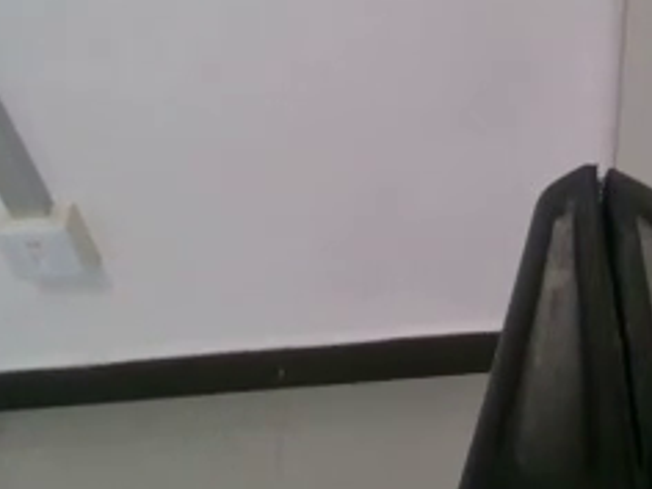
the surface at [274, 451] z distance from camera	1.114 m
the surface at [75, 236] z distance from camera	0.993 m
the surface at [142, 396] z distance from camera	1.182 m
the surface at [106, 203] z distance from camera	0.987 m
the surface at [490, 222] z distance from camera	0.980 m
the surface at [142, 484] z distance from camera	1.117 m
